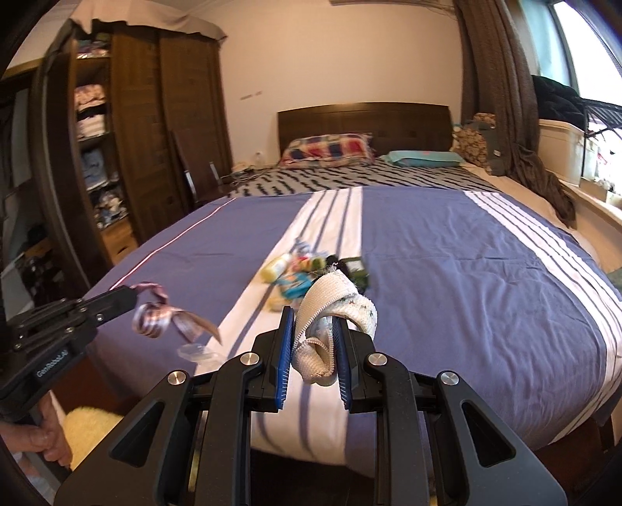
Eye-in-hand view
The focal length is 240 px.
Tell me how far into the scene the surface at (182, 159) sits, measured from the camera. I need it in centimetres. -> about 147.2cm
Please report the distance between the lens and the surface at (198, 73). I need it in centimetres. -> about 148.1cm
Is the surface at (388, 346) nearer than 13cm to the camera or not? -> no
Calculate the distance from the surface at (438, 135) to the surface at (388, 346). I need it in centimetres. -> about 195.8cm
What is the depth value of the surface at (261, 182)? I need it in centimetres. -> about 138.0cm
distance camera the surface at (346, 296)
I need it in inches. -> about 4.7in
